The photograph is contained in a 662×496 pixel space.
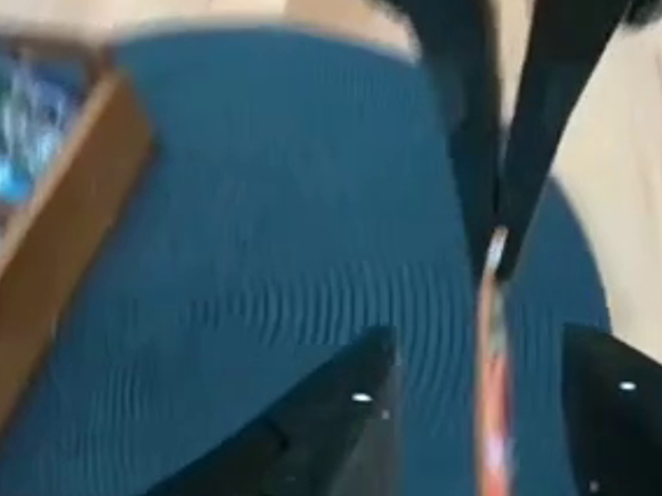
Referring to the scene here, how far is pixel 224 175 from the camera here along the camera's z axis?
0.372m

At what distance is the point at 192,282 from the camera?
339mm

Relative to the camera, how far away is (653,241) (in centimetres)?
32.2

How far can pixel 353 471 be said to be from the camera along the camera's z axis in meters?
0.068

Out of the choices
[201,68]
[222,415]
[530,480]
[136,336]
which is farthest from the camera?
[201,68]

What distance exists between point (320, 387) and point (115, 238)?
29.1 cm

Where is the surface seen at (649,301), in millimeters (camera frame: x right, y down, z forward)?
(134, 23, 306)

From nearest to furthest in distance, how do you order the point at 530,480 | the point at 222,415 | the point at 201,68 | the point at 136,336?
the point at 530,480 < the point at 222,415 < the point at 136,336 < the point at 201,68

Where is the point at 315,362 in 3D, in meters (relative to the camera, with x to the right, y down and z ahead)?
(-0.005, 0.046, 0.309)

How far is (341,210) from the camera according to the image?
13.82 inches

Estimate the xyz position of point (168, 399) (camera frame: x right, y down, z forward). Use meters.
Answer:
(-0.063, 0.060, 0.308)

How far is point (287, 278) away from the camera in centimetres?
33.4

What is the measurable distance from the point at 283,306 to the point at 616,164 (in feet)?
0.563

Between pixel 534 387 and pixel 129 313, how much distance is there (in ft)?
0.566

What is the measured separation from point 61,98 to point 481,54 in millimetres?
241

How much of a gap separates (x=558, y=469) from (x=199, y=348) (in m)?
0.151

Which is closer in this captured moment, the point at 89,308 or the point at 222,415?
the point at 222,415

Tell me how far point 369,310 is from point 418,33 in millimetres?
167

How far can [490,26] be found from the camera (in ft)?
0.555

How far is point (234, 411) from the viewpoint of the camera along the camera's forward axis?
0.301m

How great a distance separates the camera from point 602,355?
9.1 cm

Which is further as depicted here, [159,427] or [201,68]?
[201,68]
